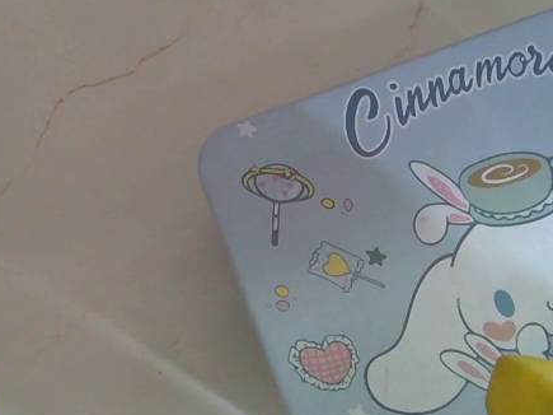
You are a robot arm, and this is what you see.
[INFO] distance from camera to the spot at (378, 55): 10.0 inches.
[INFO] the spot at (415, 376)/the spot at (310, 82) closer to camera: The spot at (415, 376).
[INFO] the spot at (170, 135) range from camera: 9.3 inches.
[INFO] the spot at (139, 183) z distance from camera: 9.1 inches.
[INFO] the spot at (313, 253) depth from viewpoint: 6.3 inches.
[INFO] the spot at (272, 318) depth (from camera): 6.2 inches.
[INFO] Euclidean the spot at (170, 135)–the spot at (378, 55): 4.4 inches.
